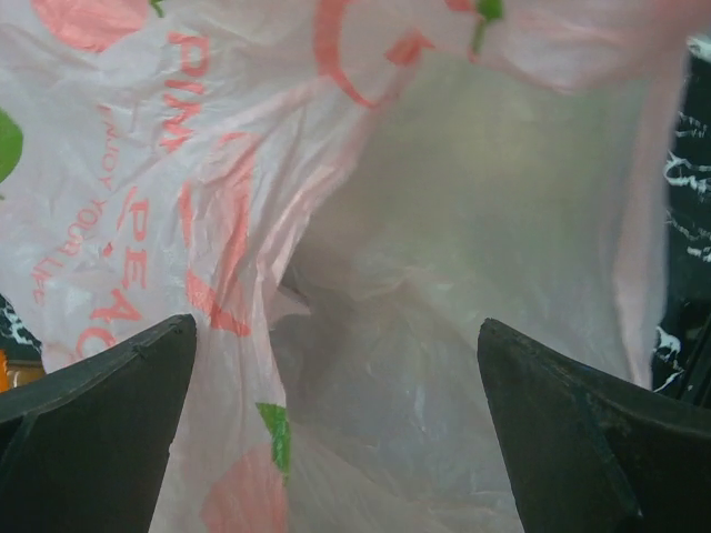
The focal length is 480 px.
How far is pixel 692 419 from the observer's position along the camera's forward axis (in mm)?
74

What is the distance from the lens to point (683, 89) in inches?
18.22

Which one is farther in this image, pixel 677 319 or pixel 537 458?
pixel 677 319

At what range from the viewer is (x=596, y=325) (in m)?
0.41

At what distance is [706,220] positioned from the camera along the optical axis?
17.13 inches

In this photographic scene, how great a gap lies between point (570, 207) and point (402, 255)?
14.9 centimetres

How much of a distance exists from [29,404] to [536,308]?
38.6cm

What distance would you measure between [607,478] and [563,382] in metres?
0.02

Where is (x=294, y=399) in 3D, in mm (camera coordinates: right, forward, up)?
(-53, 414, -115)

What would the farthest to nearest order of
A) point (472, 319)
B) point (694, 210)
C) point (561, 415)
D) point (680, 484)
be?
point (694, 210) → point (472, 319) → point (561, 415) → point (680, 484)

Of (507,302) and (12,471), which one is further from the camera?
(507,302)

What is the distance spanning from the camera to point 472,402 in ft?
1.32

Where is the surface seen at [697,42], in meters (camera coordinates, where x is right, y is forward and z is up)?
(0.337, 0.479, 0.221)

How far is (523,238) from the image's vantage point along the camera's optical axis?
40.9cm

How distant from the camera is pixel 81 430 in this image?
0.08 m

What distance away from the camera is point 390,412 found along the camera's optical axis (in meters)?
0.41

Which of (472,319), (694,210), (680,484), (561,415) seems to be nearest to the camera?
(680,484)

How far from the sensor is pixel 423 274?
16.03 inches

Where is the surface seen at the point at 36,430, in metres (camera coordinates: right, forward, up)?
(-0.049, 0.071, -0.025)

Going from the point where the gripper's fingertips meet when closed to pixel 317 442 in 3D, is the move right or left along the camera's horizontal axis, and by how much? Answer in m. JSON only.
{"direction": "left", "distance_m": 0.026}

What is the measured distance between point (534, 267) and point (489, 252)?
0.130ft

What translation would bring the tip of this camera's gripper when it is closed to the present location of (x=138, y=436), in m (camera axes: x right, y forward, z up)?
(-0.043, -0.042, -0.020)

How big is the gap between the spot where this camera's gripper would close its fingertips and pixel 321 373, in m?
0.28

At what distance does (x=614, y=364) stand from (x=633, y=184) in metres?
0.16

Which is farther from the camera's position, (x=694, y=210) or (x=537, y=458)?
(x=694, y=210)

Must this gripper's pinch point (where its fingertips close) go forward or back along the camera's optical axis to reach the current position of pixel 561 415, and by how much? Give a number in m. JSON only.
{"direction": "back", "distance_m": 0.055}

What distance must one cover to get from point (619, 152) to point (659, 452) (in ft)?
1.44
